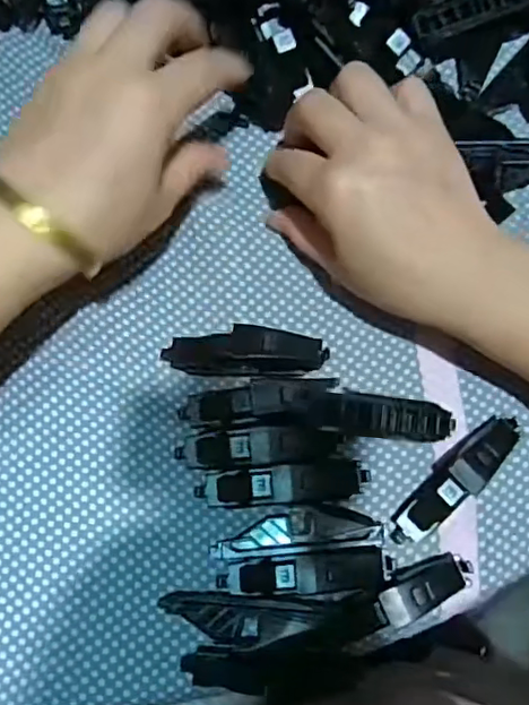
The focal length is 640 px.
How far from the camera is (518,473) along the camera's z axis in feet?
1.00

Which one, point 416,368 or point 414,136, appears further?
point 416,368

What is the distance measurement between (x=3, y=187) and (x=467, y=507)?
0.801 ft

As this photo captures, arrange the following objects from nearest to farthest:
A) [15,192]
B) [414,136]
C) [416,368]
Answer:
1. [15,192]
2. [414,136]
3. [416,368]

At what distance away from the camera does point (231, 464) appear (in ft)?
1.02

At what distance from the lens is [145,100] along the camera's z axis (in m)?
0.26

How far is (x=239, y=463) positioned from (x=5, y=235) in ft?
0.47

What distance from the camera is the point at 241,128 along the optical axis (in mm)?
357

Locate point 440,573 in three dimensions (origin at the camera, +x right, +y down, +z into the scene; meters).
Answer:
(0.083, 0.104, 0.288)

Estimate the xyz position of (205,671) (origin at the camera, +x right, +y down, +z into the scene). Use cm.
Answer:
(-2.7, 14.8, 28.9)

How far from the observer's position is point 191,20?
0.927 feet

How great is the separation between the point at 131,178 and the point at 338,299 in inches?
4.72

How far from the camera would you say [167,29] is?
0.891 ft

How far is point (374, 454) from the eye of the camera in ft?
1.02

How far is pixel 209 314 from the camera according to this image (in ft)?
1.10

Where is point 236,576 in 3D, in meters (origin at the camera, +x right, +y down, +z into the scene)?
(-0.013, 0.106, 0.297)

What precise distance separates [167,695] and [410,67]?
13.19 inches

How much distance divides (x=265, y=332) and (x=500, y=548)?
0.15 metres

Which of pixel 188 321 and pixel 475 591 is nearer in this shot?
pixel 475 591

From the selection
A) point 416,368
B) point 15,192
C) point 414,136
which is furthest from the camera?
point 416,368

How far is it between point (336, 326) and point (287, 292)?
0.03 m

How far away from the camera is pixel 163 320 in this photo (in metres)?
0.34

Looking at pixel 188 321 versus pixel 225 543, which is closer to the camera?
pixel 225 543
